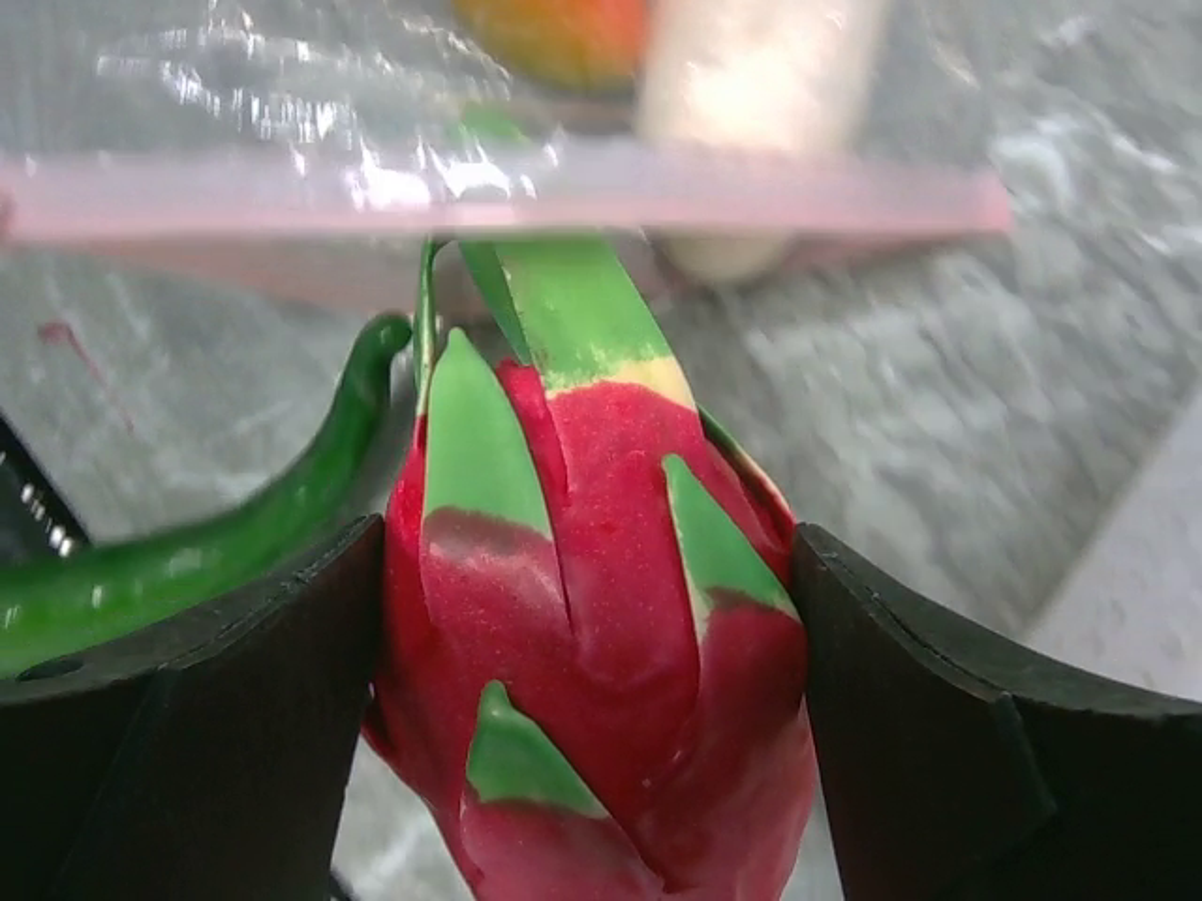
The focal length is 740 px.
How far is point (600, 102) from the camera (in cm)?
19.7
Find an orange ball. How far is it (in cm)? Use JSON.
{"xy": [583, 45], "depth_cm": 18.7}
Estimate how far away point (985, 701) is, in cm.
6.8
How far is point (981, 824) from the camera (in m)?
0.070
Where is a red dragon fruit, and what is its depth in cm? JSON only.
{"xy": [590, 680], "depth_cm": 10.7}
